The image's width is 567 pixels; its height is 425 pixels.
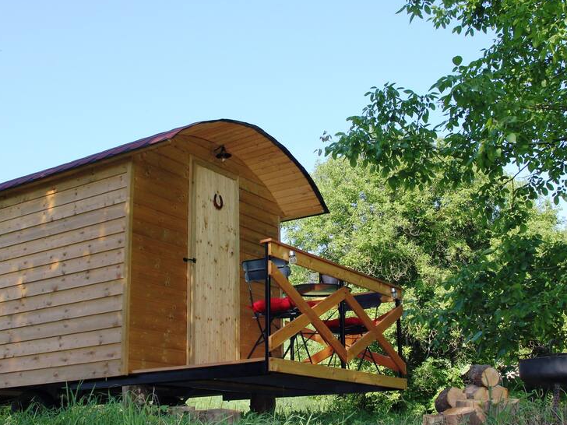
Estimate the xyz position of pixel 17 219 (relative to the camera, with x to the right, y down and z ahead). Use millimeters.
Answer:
(-2843, 67, 7614)

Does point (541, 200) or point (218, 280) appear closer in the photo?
point (218, 280)

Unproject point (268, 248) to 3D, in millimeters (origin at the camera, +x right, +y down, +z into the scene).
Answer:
(-130, 315, 6114)

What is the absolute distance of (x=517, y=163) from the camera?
7.45 metres

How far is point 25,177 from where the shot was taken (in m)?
7.59

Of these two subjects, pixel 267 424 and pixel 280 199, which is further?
pixel 280 199

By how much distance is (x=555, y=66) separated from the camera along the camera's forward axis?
7.74 metres

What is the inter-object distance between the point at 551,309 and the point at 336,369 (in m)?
2.08

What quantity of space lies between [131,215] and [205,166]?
1.37 metres

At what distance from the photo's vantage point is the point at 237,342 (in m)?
7.81

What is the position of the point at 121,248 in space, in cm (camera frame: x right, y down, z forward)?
(-149, 33, 656)

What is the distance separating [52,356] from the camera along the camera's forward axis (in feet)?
22.7

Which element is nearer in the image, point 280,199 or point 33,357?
point 33,357

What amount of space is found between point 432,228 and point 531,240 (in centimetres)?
1061

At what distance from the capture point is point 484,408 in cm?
534

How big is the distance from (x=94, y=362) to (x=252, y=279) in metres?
1.62

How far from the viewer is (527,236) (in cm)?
737

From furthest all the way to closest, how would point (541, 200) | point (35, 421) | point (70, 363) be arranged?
point (541, 200) > point (70, 363) > point (35, 421)

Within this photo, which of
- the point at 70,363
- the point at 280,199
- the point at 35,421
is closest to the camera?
the point at 35,421

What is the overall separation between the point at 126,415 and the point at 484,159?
4082 millimetres

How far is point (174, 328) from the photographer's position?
6.98m

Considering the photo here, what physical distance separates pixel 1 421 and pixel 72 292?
2.18 metres

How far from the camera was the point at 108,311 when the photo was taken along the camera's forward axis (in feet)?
21.4
